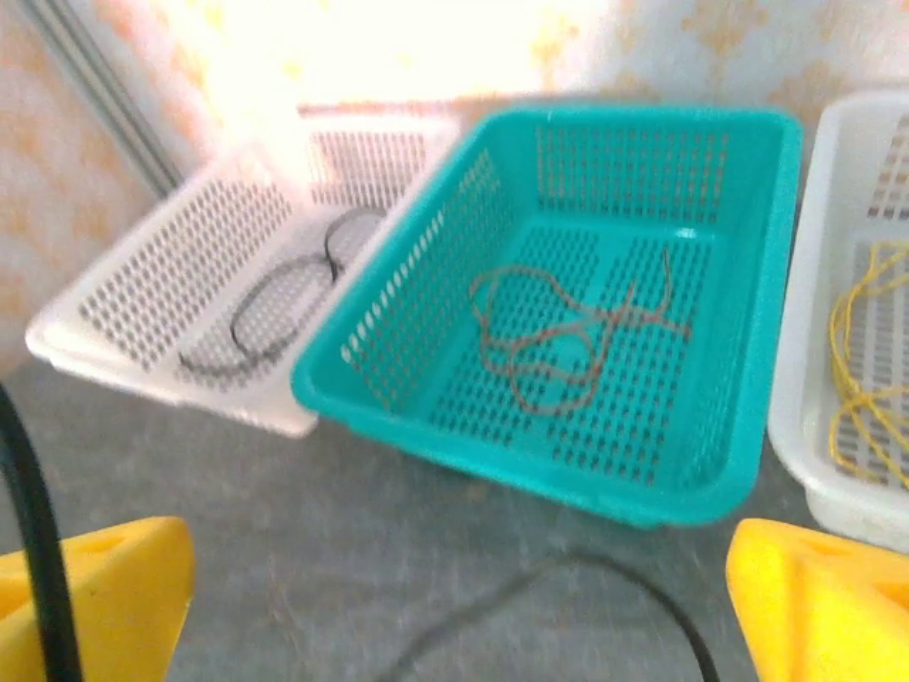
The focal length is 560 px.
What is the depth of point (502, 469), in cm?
27.0
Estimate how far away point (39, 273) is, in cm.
67.5
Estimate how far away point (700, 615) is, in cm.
30.1
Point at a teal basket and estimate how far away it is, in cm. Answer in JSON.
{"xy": [583, 195], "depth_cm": 52.6}
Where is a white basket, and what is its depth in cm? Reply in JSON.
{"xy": [149, 313], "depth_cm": 51.6}
